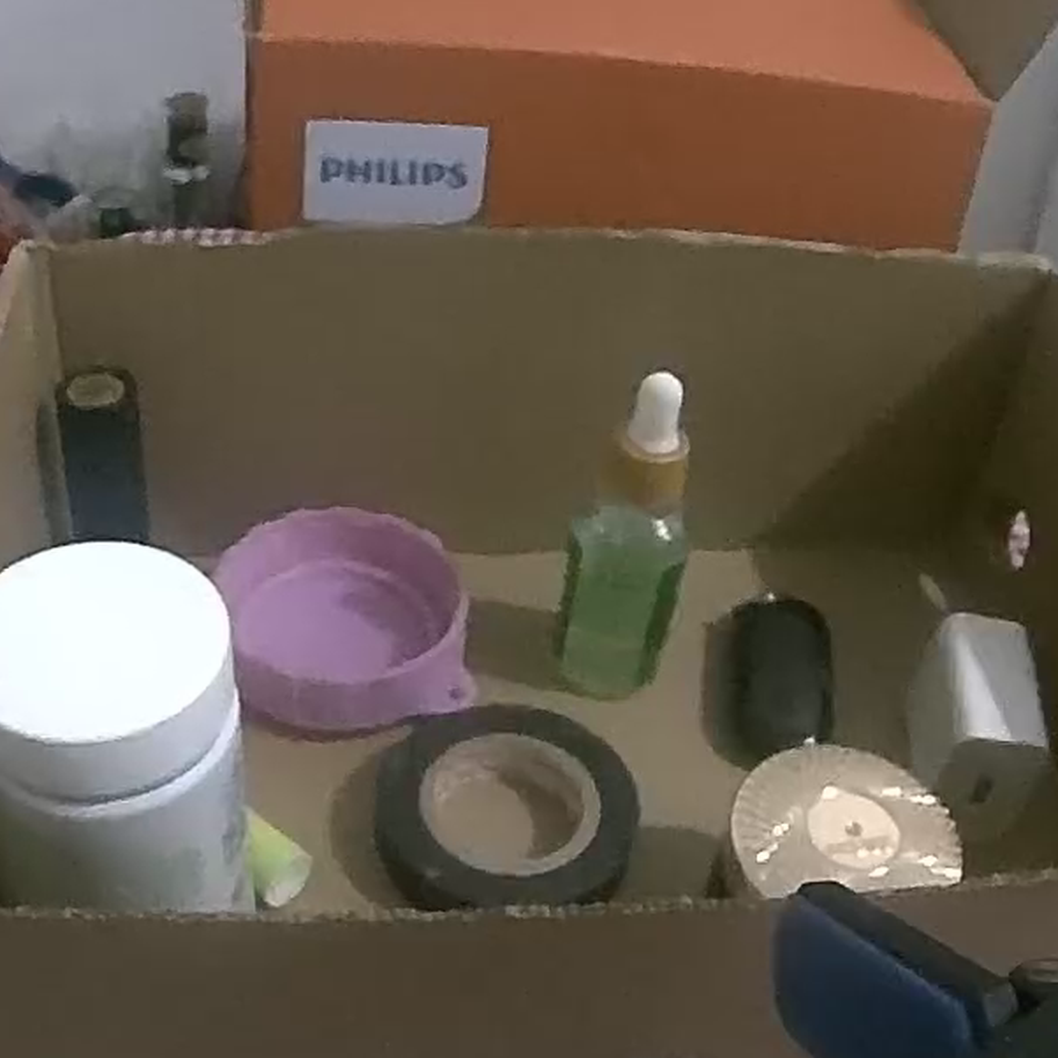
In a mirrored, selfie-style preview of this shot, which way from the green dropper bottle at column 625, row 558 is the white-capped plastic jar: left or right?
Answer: right
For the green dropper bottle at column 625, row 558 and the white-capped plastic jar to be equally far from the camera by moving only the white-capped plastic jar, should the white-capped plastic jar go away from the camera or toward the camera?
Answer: away from the camera
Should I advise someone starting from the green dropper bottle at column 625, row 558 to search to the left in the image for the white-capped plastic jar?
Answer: yes
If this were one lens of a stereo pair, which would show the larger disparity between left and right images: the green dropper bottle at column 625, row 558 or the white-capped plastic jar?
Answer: the white-capped plastic jar
